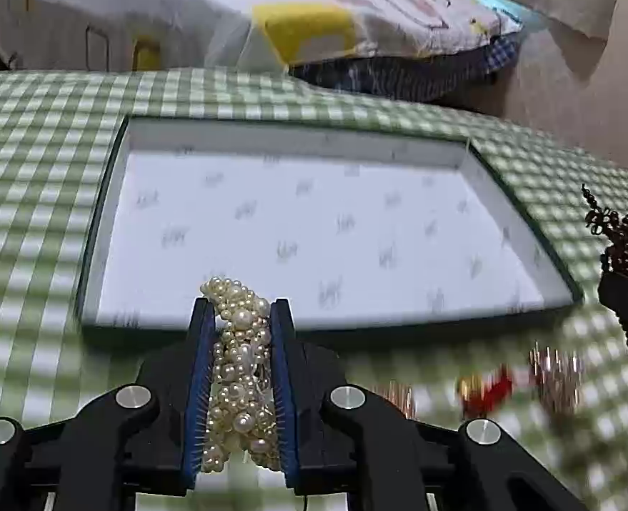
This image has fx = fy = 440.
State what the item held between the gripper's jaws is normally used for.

Wearing as jewelry

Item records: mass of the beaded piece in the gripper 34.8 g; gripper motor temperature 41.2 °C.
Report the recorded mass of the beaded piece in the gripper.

The recorded mass of the beaded piece is 34.8 g.

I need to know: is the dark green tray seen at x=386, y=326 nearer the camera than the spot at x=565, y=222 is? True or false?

true

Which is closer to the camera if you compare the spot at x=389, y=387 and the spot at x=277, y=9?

the spot at x=389, y=387

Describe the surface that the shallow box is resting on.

It rests on a surface covered with a green and white checkered cloth.

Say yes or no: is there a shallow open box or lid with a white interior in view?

Yes, there is.

